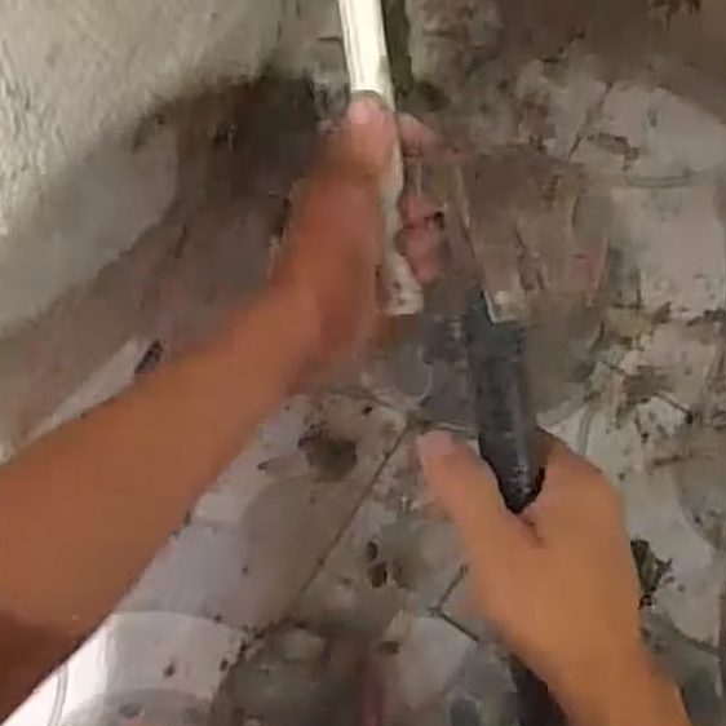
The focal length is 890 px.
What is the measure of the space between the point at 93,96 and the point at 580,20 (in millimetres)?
279

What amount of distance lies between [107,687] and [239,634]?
0.300 feet

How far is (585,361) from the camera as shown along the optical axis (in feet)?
1.758

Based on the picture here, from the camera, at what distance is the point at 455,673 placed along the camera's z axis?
0.535m

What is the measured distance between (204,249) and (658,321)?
288 millimetres

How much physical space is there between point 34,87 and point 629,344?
1.118ft

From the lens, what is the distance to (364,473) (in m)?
0.559

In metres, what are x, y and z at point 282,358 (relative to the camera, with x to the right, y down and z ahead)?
(-0.038, 0.001, 0.460)

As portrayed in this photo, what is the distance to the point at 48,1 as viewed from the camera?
397mm

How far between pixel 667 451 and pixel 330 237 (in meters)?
0.236

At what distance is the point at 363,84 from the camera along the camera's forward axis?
0.491m

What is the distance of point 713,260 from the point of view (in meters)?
0.519

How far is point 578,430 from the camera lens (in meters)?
0.532

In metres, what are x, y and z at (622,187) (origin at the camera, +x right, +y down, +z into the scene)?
(0.156, -0.100, 0.532)

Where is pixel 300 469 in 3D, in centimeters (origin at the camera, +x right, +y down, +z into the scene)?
(-3.7, 7.1, 56.6)

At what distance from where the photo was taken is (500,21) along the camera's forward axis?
556mm

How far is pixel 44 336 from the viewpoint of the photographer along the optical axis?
1.688 feet
